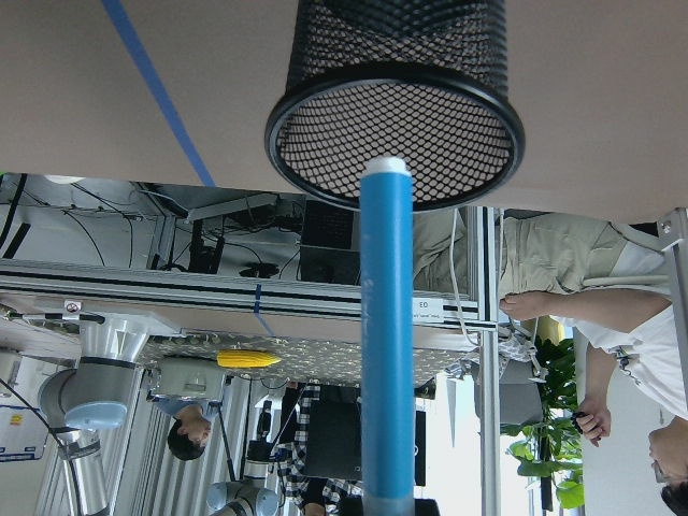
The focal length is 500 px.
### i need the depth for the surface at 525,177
14.7 in.

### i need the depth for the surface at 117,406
42.4 in.

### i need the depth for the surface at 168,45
10.7 in.

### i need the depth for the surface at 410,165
8.5 in.

